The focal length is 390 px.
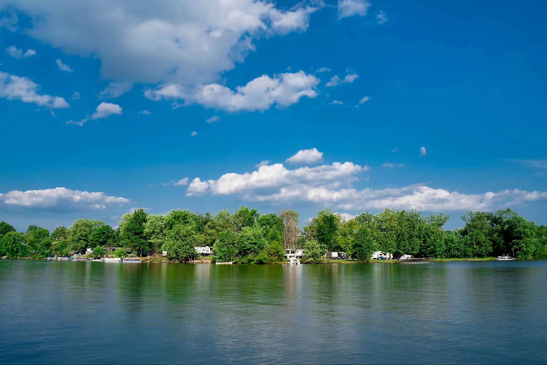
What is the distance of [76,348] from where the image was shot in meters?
22.8

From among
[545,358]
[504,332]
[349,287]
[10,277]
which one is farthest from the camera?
[10,277]

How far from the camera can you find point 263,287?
5681 cm

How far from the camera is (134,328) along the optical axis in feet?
91.4

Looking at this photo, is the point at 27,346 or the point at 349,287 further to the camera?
the point at 349,287

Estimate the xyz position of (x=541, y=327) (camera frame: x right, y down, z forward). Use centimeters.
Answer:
(2002, 1085, 2881)

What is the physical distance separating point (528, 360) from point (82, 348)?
25.1 m

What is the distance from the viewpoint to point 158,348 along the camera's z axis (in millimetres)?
22594

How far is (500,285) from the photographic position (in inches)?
2309

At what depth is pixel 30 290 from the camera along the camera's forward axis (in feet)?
167

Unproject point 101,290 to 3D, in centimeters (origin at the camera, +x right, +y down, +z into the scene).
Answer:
(-2280, 1434, 5109)

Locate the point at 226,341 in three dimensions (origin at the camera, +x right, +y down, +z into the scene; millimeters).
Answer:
(-2946, 9965, 24156)

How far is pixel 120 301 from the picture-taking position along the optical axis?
134ft

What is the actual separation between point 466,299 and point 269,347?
1204 inches

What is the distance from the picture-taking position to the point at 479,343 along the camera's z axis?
79.3ft

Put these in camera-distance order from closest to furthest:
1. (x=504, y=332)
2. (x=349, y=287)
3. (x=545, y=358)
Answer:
(x=545, y=358)
(x=504, y=332)
(x=349, y=287)

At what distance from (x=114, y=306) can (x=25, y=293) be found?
18125mm

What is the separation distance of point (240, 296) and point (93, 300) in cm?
1608

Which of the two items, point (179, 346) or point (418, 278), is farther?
point (418, 278)

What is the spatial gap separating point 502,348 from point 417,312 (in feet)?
39.2

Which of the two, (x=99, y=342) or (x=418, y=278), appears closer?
(x=99, y=342)

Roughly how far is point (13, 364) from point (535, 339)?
31.0 m

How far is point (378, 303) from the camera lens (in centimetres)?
4034
